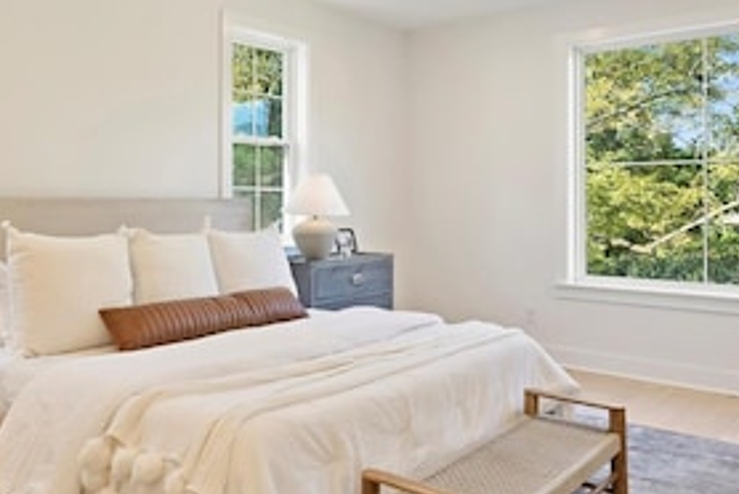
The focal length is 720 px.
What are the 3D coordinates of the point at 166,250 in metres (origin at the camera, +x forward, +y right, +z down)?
(3.37, -0.95, 0.01)

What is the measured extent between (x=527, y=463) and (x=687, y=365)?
2799 mm

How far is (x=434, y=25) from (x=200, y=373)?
13.7 ft

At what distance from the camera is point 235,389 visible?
7.45ft

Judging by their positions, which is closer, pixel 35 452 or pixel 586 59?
pixel 35 452

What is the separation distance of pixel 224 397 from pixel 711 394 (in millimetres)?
3570

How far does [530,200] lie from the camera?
5352 mm

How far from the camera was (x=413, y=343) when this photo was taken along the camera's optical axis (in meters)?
2.92

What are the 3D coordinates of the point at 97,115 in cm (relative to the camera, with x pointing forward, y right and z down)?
(385, -148, -72)

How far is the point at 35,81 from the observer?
3.57 m

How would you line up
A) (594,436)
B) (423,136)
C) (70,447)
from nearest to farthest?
(70,447) < (594,436) < (423,136)

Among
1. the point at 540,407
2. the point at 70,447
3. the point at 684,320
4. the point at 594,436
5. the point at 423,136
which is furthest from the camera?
the point at 423,136

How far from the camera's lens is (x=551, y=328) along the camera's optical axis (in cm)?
533

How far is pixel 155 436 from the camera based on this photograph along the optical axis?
2074 mm

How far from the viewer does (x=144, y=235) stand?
3.42 m

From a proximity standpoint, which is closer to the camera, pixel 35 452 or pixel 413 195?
pixel 35 452

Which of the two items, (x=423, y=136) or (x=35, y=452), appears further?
(x=423, y=136)

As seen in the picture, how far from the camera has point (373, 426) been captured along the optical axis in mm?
2243

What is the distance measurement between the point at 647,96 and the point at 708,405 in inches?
80.4

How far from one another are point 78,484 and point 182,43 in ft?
9.26

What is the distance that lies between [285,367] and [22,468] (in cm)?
90

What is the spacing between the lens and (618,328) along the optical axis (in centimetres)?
503

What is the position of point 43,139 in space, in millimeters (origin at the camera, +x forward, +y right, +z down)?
(3629, -1666, -558)
